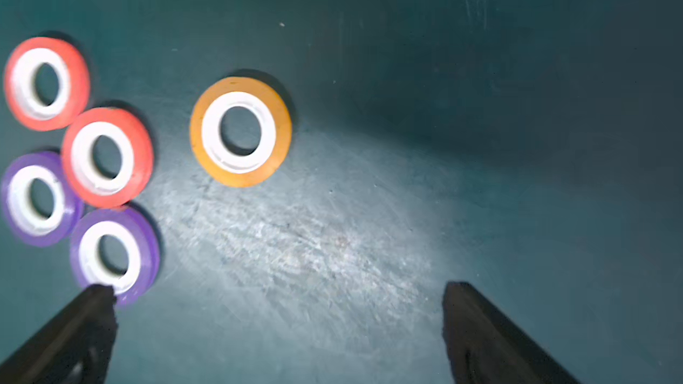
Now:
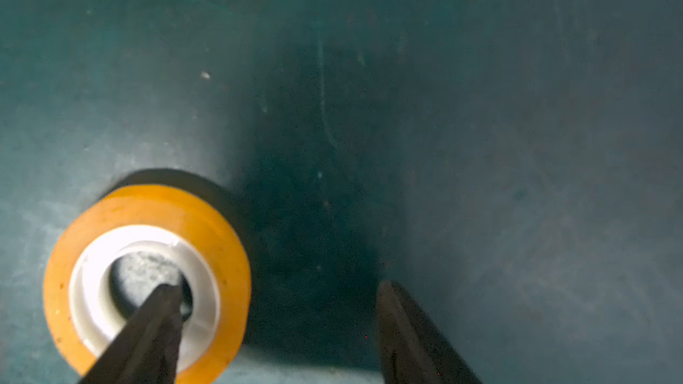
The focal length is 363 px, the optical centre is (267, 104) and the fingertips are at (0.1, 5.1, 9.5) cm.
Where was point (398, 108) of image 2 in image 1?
[379, 50]
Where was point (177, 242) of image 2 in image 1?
[257, 102]
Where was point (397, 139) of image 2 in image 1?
[377, 66]
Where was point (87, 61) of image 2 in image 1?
[225, 14]
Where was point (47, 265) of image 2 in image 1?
[194, 107]
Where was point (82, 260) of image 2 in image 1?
[212, 106]
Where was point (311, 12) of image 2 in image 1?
out of view
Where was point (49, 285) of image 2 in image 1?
[194, 117]
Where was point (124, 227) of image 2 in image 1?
[233, 92]
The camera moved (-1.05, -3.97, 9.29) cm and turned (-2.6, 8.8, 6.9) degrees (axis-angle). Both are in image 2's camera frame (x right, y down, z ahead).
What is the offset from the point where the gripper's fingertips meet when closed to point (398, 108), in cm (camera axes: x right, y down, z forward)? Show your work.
Same point in image 1: (379, 50)
Lens distortion: small
With the camera's turn undone = (379, 50) rotated by (2.6, -8.8, -6.9) degrees = (313, 26)
Disparity in x = 313 - 398 = -85 px
Pixels from centre = 313 - 267 = 46 px
Depth = (focal length * move right - pixels from centre * move ahead) / disparity = (363 * (-1.05) - 46 * 9.29) / (-85) = (-381.15 - 427.34) / (-85) = -808.49 / (-85) = 9.5 cm
Right of the camera = (x - centre x) * depth / focal length = (398 - 267) * 9.5 / 363 = 3.4 cm
Down from the camera = (y - centre y) * depth / focal length = (108 - 104) * 9.5 / 363 = 0.1 cm
Offset = (right, down, depth) - fingertips = (3.4, 0.1, 9.5) - (0.1, 5.1, 9.5) = (3.3, -5.0, 0.0) cm
If I closed now, would that point be between the fingertips? no
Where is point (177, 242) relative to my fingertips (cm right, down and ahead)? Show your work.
Same point in image 1: (257, 102)
Lens distortion: small
With the camera's turn undone = (257, 102) rotated by (2.6, -8.8, -6.9) degrees = (199, 90)
Disparity in y = 90 - 242 = -152 px
Pixels from centre = 90 - 104 = -14 px
Depth = (focal length * move down - pixels from centre * move ahead) / disparity = (363 * (-3.97) - (-14) * 9.29) / (-152) = (-1441.11 - (-130.06)) / (-152) = -1311.05 / (-152) = 8.6 cm
Right of the camera ~ -2.1 cm
Down from the camera ~ 3.1 cm
Offset = (right, down, depth) - fingertips = (-2.1, 3.1, 8.6) - (0.1, 5.1, 9.5) = (-2.2, -2.0, -0.9) cm
If I closed now, would that point be between the fingertips? no
